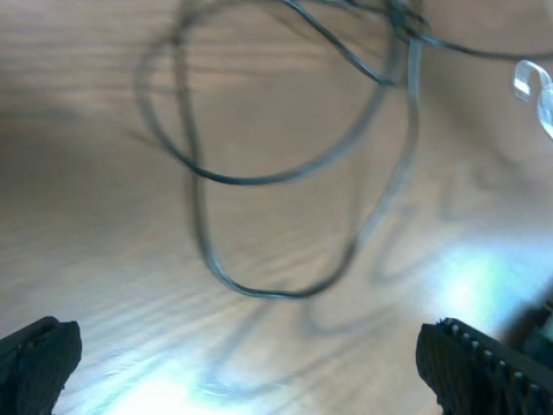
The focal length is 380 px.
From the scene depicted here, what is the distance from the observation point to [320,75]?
1.314ft

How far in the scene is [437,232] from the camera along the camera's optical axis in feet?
1.434

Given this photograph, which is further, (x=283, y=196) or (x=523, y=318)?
(x=523, y=318)

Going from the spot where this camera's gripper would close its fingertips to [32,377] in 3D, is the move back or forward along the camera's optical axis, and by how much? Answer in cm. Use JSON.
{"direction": "back", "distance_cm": 2.4}

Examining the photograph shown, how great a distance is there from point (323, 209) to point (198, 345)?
167mm

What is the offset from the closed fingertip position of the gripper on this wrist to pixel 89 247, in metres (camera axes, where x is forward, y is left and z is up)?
(0.151, 0.120, 0.007)

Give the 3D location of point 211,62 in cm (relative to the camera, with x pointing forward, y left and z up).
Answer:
(33.2, 5.9, 13.0)

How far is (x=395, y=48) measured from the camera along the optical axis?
0.480m

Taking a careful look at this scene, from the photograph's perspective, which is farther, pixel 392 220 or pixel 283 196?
pixel 392 220

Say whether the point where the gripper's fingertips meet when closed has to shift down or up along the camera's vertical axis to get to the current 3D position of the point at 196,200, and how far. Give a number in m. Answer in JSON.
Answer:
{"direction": "up", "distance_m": 0.040}

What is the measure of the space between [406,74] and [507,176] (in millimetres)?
214

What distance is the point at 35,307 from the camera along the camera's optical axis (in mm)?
222

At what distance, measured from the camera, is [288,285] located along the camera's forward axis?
0.320 meters

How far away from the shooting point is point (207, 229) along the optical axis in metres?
0.294

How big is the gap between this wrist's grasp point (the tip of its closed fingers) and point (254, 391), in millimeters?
217

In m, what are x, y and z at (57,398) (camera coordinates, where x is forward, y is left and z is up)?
(0.080, 0.049, -0.043)

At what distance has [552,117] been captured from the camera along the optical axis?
0.666m

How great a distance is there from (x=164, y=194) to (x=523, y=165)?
54.3cm

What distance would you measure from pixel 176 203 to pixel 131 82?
0.338ft

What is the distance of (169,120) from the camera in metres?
0.298

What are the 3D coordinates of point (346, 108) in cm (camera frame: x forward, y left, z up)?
(40.8, -7.4, 10.6)

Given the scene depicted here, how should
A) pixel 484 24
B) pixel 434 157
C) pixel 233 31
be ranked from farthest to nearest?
pixel 484 24, pixel 434 157, pixel 233 31

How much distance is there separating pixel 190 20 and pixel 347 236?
247mm

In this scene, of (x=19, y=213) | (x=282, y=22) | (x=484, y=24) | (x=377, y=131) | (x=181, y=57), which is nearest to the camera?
(x=19, y=213)

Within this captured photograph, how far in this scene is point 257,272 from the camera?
30.8cm

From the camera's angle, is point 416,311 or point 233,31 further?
point 416,311

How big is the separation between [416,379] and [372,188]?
193mm
